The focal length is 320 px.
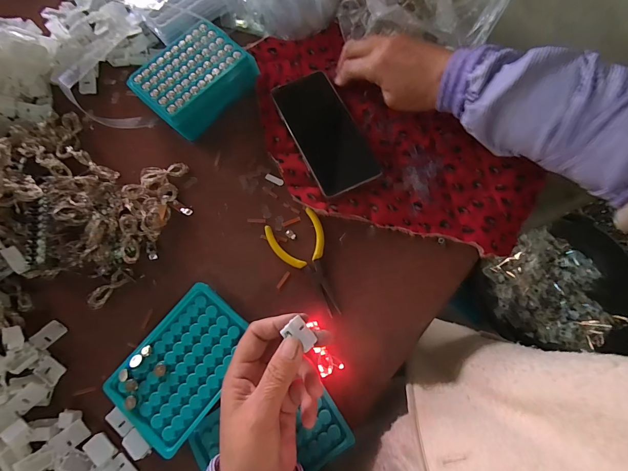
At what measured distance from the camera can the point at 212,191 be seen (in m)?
0.39

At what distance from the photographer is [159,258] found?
0.36m

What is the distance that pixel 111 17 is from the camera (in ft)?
1.50

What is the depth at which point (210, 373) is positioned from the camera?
1.031 ft

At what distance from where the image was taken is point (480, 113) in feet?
0.98

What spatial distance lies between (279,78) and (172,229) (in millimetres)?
241

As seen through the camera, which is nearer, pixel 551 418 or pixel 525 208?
pixel 551 418

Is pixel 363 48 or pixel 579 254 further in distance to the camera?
pixel 579 254

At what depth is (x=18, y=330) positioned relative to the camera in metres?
0.32

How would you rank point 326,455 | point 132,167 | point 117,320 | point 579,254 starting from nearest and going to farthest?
1. point 326,455
2. point 117,320
3. point 132,167
4. point 579,254

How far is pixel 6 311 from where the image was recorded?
0.34m

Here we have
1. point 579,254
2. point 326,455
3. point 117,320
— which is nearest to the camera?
point 326,455

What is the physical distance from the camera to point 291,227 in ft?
1.23

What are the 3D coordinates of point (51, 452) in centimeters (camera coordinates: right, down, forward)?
(-24.0, 19.9, 29.5)

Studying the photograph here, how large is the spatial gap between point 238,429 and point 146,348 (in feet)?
0.45

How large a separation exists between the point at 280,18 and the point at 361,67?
159mm

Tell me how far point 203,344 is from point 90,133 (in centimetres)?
32.5

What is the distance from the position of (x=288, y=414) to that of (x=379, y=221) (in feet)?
0.71

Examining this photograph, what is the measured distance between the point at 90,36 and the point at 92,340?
41.3 centimetres

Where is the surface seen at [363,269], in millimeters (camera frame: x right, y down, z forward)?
(55, 37, 354)

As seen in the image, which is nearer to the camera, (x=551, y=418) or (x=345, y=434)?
(x=551, y=418)

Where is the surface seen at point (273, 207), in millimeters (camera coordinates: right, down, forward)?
(-48, -34, 383)

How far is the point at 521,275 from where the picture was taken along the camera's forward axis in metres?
0.82
